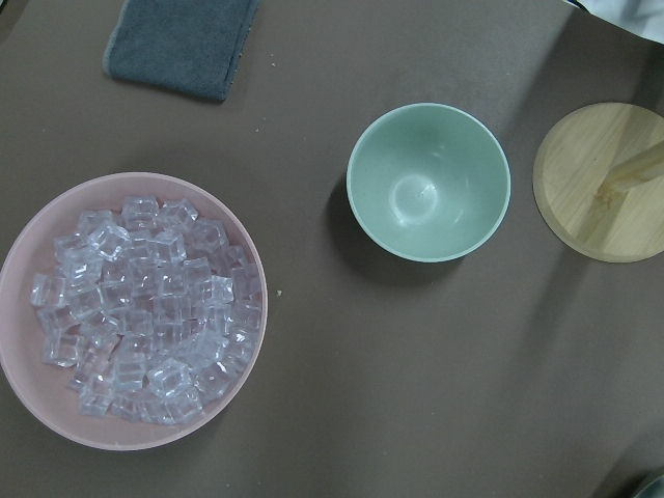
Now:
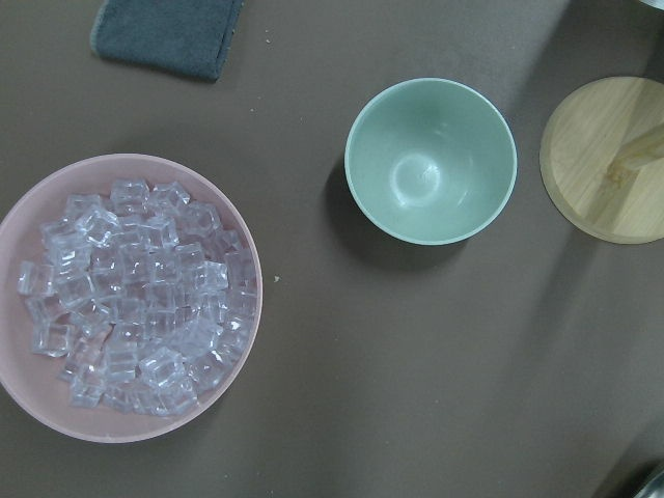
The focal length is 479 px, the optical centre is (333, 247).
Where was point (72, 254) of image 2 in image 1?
[83, 268]
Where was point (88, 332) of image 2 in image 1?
[97, 343]
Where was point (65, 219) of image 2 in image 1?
[78, 234]
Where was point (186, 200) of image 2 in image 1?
[194, 217]
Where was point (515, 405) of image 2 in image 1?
[509, 417]
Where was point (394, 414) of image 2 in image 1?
[392, 425]
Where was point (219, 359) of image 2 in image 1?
[224, 370]
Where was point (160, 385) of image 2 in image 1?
[167, 395]
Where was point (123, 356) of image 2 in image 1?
[131, 366]
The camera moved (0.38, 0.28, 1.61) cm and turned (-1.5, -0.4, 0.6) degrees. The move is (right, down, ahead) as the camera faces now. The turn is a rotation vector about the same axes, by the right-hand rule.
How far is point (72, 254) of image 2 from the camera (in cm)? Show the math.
Same point in image 1: (83, 268)
Lens distortion: small
Corrected for the turn = (83, 268) rotated by (1.5, 0.4, -0.6) degrees = (88, 258)
Parallax in x = 88 - 72 = 16 px
Pixels from centre = 88 - 333 = -245 px
Depth = (focal length * move right - pixels from centre * move ahead) / parallax = (479 * 0.38 - (-245) * 1.61) / 16 = (182.02 - (-394.45)) / 16 = 576.47 / 16 = 36.0 cm
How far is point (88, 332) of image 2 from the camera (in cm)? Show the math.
Same point in image 1: (97, 343)
Lens distortion: small
Corrected for the turn = (97, 343) rotated by (1.5, 0.4, -0.6) degrees = (103, 332)
Parallax in x = 103 - 88 = 15 px
Pixels from centre = 103 - 333 = -230 px
Depth = (focal length * move right - pixels from centre * move ahead) / parallax = (479 * 0.38 - (-230) * 1.61) / 15 = (182.02 - (-370.3)) / 15 = 552.32 / 15 = 36.8 cm
